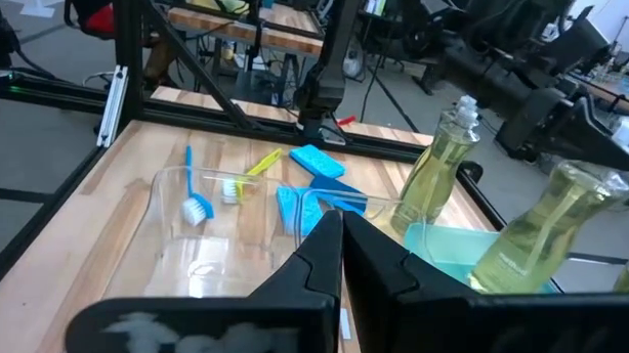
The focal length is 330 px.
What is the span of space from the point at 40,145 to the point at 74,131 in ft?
0.71

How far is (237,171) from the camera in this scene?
1.993ft

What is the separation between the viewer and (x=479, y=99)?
36.9 centimetres

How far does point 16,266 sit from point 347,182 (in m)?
0.50

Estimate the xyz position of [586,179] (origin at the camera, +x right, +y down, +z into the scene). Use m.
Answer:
(0.261, 0.003, 0.313)

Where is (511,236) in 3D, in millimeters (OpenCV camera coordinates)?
(215, 66, 358)

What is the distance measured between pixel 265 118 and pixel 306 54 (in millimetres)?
1013

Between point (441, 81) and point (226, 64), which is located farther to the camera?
point (226, 64)

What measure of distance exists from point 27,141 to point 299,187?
205.2 cm

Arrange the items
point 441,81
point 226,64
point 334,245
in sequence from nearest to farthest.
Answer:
point 334,245 → point 441,81 → point 226,64

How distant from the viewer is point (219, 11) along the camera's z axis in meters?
1.60

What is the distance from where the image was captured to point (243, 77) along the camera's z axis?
8.300ft

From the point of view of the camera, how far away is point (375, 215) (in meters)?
0.59

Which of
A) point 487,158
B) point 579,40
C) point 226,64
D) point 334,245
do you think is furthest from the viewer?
point 487,158

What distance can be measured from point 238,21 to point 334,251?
5.773ft

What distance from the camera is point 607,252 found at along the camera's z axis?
2.52m

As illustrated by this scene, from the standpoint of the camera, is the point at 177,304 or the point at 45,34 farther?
the point at 45,34

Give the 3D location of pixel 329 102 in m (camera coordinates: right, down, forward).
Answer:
(0.031, -0.153, 0.690)

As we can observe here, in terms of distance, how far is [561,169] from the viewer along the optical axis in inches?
12.79

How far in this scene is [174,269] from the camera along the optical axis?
0.41 m

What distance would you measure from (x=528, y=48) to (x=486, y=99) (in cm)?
6.2

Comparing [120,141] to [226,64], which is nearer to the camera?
[120,141]

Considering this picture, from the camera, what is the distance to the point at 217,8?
1641 mm
